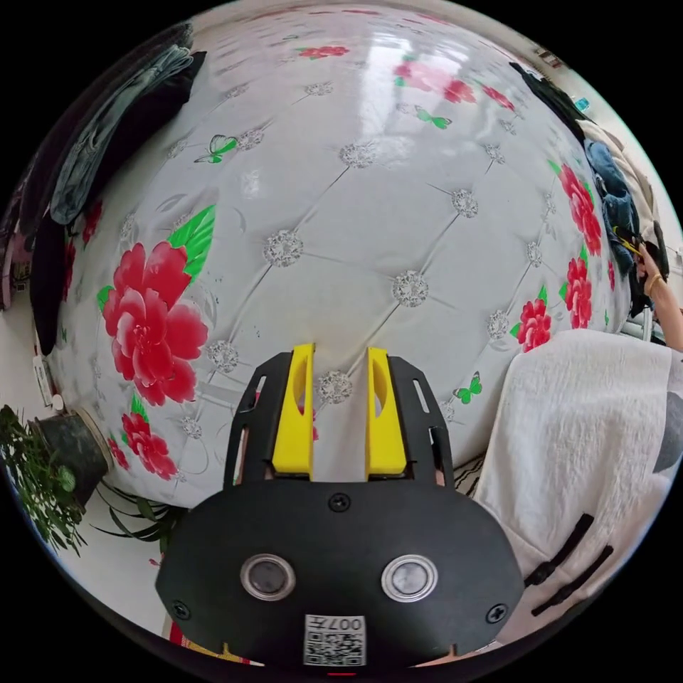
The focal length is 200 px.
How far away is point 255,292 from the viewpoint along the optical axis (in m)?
0.163

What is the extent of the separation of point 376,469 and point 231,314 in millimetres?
171

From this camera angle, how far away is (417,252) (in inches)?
6.47

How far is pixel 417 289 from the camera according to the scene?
17.1 cm

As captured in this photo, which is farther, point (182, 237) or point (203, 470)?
point (203, 470)

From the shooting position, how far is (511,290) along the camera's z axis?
0.573 ft

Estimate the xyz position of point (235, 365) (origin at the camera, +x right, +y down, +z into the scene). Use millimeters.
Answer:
(-105, 17, 177)

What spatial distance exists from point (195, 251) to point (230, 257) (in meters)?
0.043

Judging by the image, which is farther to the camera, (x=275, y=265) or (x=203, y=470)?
(x=203, y=470)

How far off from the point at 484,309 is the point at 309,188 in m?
0.209

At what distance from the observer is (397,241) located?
162 mm

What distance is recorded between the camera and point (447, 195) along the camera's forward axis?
0.152m

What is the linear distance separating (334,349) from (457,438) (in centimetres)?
18.2

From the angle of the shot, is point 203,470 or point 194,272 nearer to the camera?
point 194,272

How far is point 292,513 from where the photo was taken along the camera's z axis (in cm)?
4.3

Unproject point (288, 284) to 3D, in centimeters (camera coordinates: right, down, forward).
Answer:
(-4.8, -5.4, 16.4)

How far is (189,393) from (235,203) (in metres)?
0.204

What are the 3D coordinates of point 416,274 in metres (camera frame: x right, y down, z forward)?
(0.067, -0.067, 0.169)

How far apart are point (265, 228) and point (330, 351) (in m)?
0.127

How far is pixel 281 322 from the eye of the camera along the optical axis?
170mm

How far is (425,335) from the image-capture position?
18.0 centimetres
